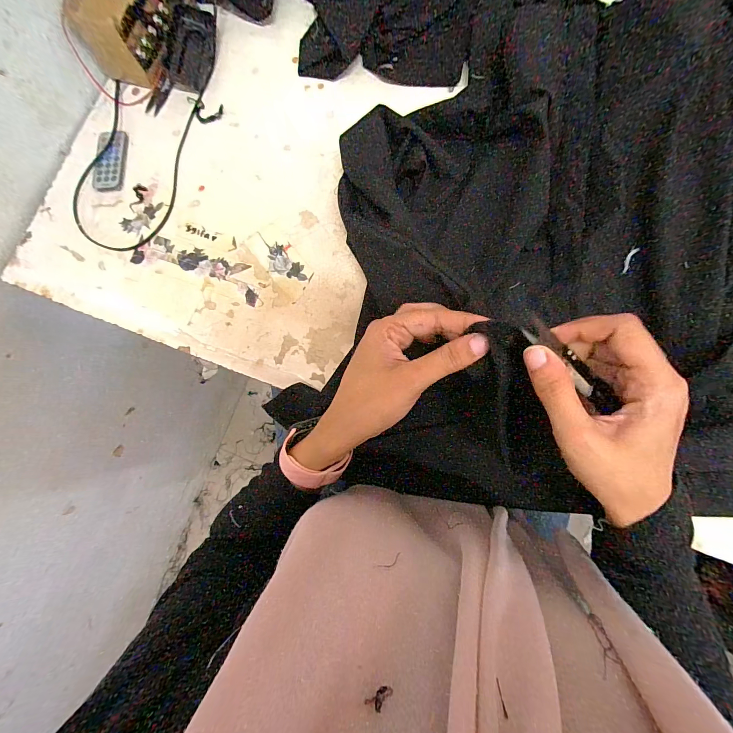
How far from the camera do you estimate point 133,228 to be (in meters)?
0.42

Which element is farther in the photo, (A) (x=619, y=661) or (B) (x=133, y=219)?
(B) (x=133, y=219)

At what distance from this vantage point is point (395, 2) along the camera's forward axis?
1.292 ft

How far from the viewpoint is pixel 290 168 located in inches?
16.59

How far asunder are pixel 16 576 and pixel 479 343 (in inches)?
35.79

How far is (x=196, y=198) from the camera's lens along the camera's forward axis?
1.393 ft

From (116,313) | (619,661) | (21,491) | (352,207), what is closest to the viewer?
(619,661)

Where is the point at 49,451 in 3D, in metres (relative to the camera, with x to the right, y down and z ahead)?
(-0.573, 0.154, 0.604)

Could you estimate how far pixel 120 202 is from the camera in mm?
426

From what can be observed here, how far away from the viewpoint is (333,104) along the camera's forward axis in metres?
0.43

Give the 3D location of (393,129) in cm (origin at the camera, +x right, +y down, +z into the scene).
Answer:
(2.9, -25.9, 36.6)

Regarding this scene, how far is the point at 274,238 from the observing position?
1.350 ft

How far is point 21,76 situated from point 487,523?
0.68m

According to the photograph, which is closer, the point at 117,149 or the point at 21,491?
the point at 117,149

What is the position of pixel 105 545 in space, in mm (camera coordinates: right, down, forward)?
(-616, 423, 788)

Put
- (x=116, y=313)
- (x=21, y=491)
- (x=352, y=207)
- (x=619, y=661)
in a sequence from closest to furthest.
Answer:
(x=619, y=661)
(x=352, y=207)
(x=116, y=313)
(x=21, y=491)

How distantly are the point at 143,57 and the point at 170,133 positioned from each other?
93mm

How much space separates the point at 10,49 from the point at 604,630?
752mm

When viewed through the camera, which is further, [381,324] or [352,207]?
[352,207]

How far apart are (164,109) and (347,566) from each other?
0.58m

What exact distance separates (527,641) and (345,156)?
1.400 feet

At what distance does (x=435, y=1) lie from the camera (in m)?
0.39

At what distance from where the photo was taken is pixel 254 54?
44.2cm
